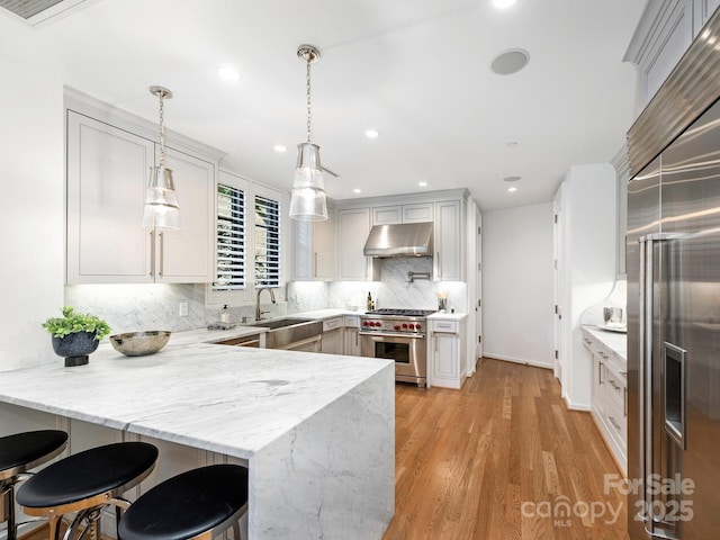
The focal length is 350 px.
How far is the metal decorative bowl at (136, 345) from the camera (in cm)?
207.2
